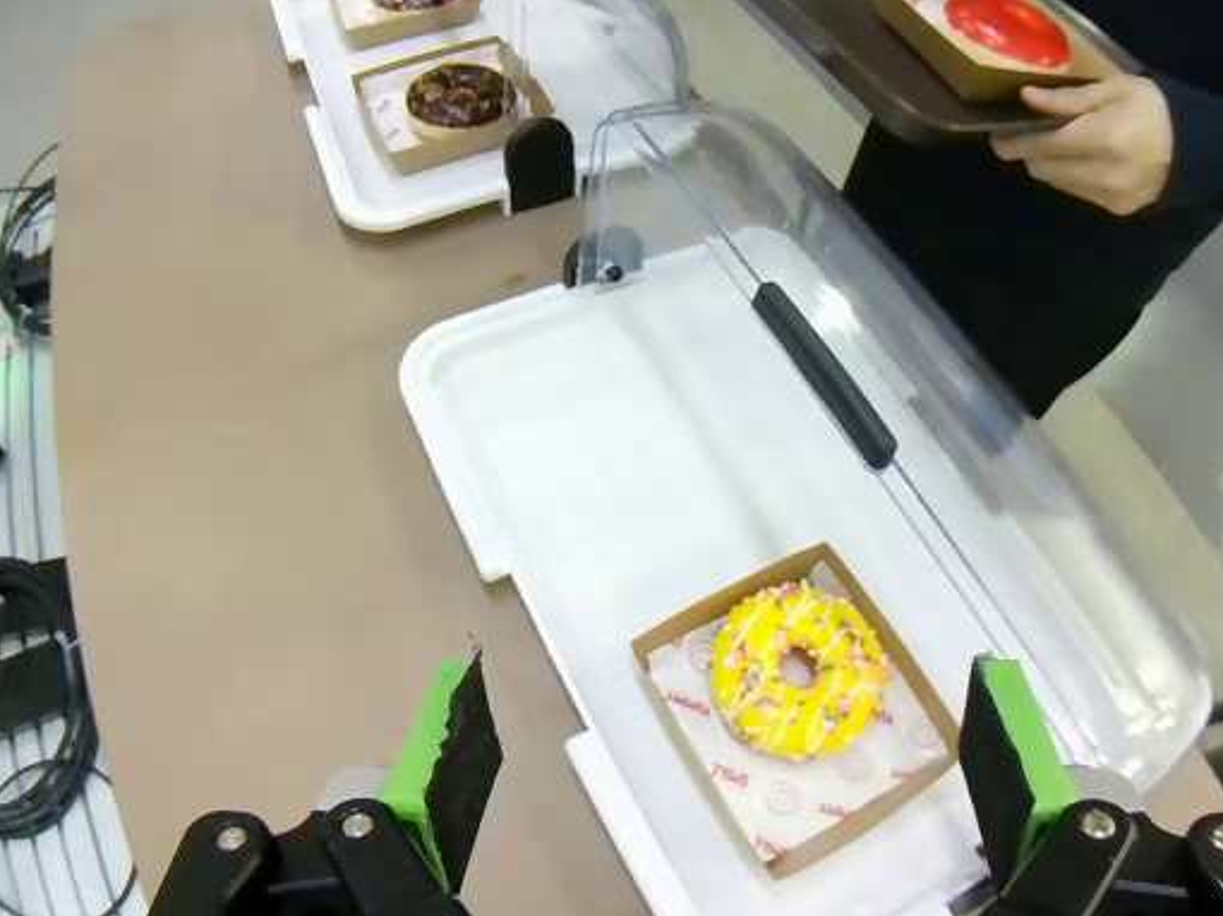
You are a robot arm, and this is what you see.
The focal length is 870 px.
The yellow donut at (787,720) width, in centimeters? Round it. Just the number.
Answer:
9
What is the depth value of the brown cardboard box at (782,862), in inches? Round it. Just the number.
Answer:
16
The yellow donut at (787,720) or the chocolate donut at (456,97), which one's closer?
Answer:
yellow donut
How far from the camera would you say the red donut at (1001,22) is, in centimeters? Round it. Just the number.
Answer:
41
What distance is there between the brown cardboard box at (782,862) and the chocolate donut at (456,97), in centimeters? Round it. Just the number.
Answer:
62
